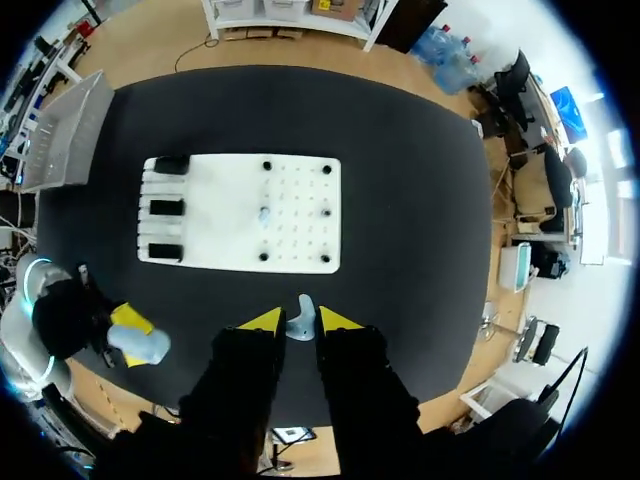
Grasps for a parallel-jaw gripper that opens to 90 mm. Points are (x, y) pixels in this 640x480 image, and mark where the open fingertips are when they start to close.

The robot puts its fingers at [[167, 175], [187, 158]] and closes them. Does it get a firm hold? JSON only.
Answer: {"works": false, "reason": "too_narrow"}

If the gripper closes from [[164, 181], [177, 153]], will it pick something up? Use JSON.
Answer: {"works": true}

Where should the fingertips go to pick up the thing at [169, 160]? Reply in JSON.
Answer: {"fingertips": [[174, 183], [179, 151]]}

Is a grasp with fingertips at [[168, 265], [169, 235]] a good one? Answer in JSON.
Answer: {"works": true}

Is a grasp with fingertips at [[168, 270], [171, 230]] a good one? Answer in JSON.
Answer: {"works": true}

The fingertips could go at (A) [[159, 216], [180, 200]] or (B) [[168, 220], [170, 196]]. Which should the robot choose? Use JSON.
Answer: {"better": "B", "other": "too_narrow"}

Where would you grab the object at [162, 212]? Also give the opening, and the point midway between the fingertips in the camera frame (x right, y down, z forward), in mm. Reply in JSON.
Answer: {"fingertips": [[168, 223], [171, 193]], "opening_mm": 41, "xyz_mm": [-188, -34, 244]}

